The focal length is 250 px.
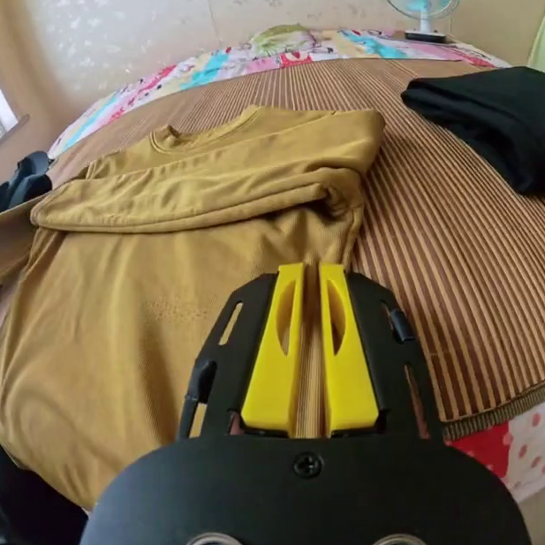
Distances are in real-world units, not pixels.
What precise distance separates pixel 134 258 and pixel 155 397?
0.143m

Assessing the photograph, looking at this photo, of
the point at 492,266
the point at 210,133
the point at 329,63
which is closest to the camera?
the point at 492,266

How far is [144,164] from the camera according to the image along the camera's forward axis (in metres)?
0.361

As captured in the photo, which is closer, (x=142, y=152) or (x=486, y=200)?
(x=486, y=200)

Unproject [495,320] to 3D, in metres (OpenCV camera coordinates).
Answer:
(0.154, 0.034, 0.125)

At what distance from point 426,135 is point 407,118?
0.186 ft

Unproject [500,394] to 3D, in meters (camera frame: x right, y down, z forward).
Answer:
(0.139, 0.077, 0.099)

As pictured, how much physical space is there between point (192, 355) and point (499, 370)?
0.691ft

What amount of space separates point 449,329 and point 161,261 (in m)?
0.244

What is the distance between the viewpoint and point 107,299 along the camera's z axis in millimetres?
213

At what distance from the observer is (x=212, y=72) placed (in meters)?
0.734

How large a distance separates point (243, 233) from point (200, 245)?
0.139 ft

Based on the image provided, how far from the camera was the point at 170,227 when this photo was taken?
239mm

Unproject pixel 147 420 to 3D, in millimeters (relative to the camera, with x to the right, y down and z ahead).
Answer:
(-90, 100, 143)

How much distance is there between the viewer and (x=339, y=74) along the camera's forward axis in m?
0.457

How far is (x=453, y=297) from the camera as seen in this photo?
14.3 centimetres

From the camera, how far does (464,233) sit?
170mm

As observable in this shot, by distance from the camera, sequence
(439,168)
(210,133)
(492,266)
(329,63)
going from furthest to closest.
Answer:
(329,63)
(210,133)
(439,168)
(492,266)

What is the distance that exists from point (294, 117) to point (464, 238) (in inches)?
11.12

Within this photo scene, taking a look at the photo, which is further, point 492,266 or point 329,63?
point 329,63

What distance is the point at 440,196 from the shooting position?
0.198m

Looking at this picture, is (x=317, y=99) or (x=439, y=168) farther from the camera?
(x=317, y=99)

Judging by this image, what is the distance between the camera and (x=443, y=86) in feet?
0.761
